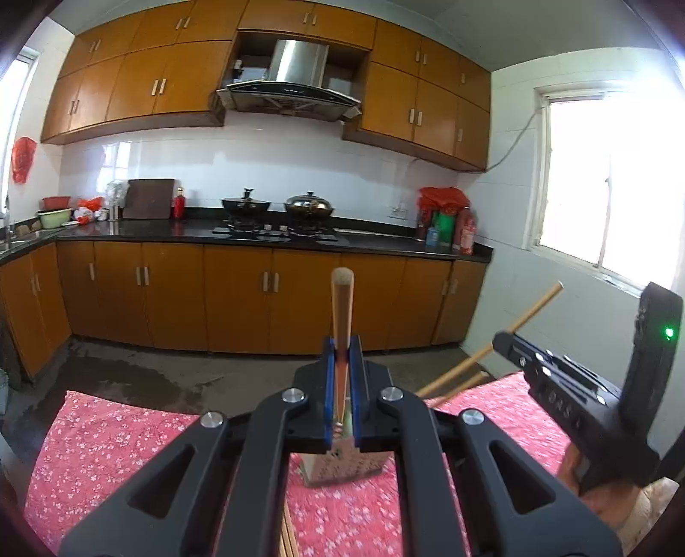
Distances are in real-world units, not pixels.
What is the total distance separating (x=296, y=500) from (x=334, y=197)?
1905mm

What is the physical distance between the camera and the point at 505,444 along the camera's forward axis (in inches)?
1.94

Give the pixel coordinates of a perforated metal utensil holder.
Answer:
(338,467)

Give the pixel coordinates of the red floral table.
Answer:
[107,446]

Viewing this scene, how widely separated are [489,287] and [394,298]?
2.668 ft

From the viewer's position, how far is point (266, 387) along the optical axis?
135.2 cm

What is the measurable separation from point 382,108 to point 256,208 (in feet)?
3.38

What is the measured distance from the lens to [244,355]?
5.238 ft

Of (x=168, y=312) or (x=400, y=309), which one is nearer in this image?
(x=168, y=312)

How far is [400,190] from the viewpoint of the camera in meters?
2.06

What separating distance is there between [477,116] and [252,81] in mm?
1687

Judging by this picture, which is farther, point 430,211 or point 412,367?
point 430,211

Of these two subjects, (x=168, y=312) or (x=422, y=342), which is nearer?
(x=168, y=312)

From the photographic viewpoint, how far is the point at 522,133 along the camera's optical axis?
1382 mm

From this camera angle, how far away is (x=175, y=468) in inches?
1.69

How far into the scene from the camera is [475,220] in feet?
6.45

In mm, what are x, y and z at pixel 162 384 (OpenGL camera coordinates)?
(-1005, -591, -1143)

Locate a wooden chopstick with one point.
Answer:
(343, 300)

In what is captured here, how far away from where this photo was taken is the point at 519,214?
1.52m

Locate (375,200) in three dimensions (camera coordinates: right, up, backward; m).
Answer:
(0.279, 0.636, -2.029)
